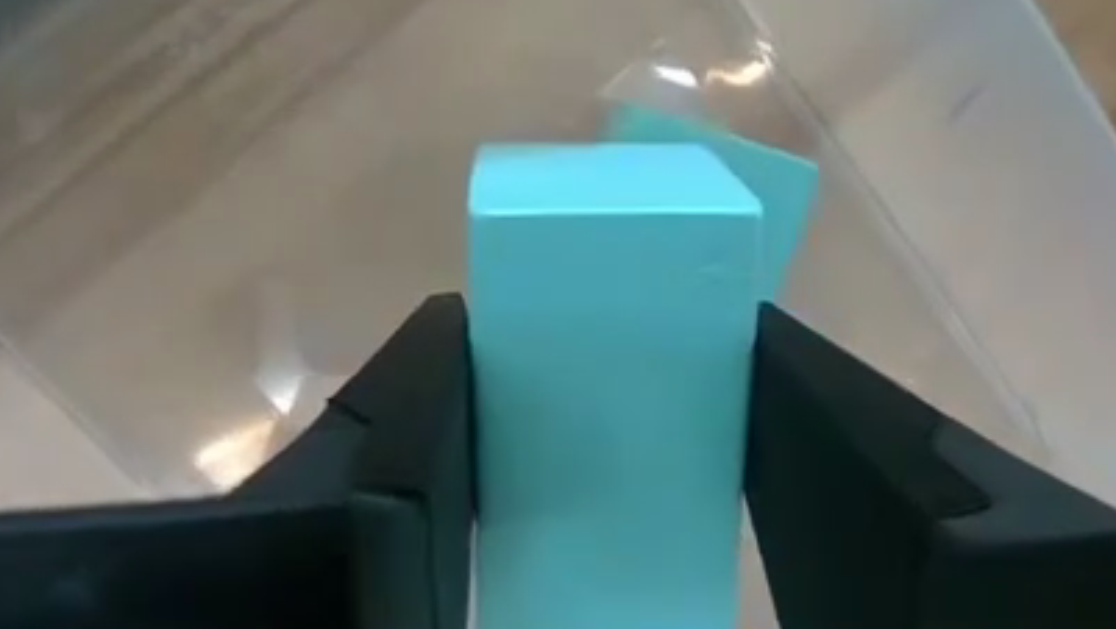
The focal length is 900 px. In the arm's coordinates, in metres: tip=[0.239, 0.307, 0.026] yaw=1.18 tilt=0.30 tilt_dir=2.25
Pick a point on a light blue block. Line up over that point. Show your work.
Light blue block: at (616, 226)
Spot straight below the gripper: (640, 352)
Gap right in the picture ≈ -0.007 m
Gap up in the picture ≈ 0.018 m
Picture right, in the arm's axes = (cos(yaw), sin(yaw)) = (cos(1.18), sin(1.18)) = (0.381, 0.925)
Picture up, in the arm's axes = (-sin(yaw), cos(yaw)) = (-0.925, 0.381)
Move = gap right × picture right + gap up × picture up = -0.007 × (0.381, 0.925) + 0.018 × (-0.925, 0.381) = (-0.019, 0.000) m
New position = tip + move = (0.239, 0.307) + (-0.019, 0.000) = (0.220, 0.307) m
Length of the move = √((-0.019)² + 0.000²) = 0.019 m
Lined up before moving (within 0.02 m)? 0.019 < 0.02, so yes
